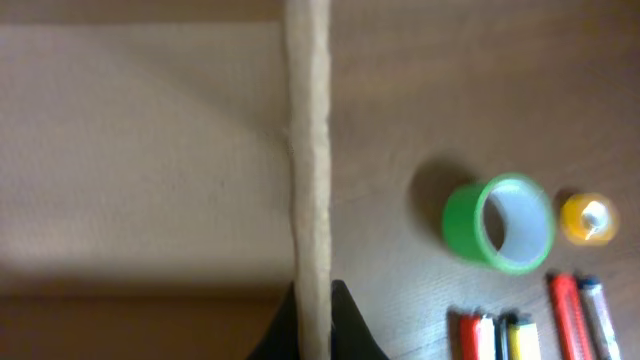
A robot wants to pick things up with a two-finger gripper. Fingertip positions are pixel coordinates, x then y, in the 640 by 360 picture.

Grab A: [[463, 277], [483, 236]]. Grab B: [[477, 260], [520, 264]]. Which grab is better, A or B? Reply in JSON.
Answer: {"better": "A", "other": "finger_hits_object"}

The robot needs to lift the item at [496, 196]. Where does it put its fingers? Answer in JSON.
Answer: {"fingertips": [[493, 247], [498, 278]]}

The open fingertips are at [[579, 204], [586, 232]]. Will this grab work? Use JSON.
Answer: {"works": false, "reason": "too_narrow"}

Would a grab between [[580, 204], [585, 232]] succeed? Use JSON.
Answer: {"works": false, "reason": "too_narrow"}

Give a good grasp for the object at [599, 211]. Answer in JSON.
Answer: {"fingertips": [[576, 188], [589, 248]]}

